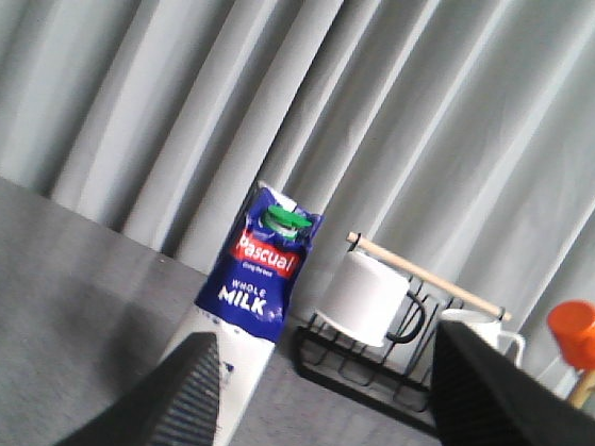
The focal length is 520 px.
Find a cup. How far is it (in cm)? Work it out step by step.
Pixel: (488, 327)
Opposite edges: (451, 308), (523, 352)
Apparent size = sqrt((523 - 451)^2 + (352 - 308)^2) = 84 px
True size: about 10.2 cm
Depth = focal length * true size / apparent size = 520 * 10.2 / 84 = 63.1 cm
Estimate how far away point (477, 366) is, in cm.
9.3
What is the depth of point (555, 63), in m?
0.783
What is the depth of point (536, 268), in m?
0.873
